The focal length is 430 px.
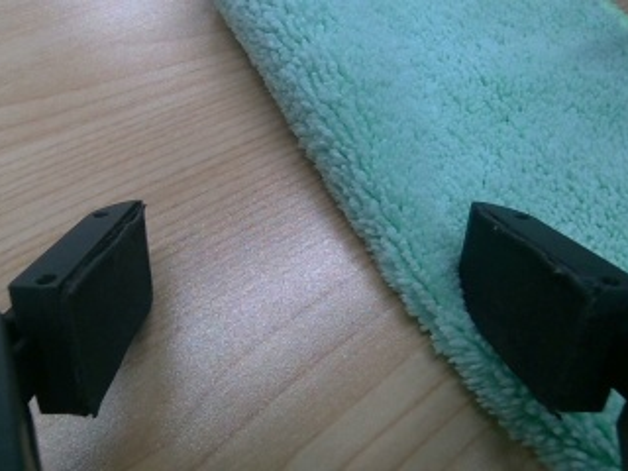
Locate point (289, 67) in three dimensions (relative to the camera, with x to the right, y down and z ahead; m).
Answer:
(-0.006, -0.041, 0.105)

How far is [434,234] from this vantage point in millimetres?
96

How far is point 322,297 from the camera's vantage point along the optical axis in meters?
0.10

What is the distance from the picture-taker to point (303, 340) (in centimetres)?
9.9

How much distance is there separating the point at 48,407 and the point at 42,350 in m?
0.01

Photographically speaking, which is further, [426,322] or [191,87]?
[191,87]

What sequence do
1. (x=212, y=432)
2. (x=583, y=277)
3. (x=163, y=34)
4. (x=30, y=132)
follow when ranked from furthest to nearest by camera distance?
(x=163, y=34) → (x=30, y=132) → (x=212, y=432) → (x=583, y=277)

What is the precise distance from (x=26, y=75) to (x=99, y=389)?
0.362 feet

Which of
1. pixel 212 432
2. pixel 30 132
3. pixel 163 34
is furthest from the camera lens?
pixel 163 34

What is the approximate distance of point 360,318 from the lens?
0.10m

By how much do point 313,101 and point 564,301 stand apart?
0.219ft

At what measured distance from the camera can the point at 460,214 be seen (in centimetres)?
9.9

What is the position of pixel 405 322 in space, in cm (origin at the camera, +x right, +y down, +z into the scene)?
(2.1, 2.0, 10.0)

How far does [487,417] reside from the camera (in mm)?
94

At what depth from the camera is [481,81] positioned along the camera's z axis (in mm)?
120

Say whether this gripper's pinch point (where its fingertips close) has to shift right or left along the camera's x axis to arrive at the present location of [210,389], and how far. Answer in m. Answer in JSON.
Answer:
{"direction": "left", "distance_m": 0.023}

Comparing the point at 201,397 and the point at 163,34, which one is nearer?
the point at 201,397

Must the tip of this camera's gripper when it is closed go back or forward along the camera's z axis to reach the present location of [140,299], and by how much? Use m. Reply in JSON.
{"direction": "back", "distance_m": 0.029}

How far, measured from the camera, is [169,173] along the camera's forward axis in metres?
0.12

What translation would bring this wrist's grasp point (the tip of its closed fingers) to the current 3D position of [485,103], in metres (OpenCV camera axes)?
(0.044, -0.037, 0.004)

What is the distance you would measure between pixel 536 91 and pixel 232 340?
0.342ft

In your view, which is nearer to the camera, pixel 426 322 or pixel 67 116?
pixel 426 322

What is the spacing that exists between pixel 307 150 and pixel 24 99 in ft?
0.29

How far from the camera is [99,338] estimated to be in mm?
66

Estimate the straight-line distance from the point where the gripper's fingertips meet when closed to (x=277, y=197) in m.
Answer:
0.02

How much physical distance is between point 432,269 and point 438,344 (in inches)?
0.67

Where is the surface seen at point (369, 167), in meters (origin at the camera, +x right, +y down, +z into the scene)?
(0.013, -0.015, 0.098)
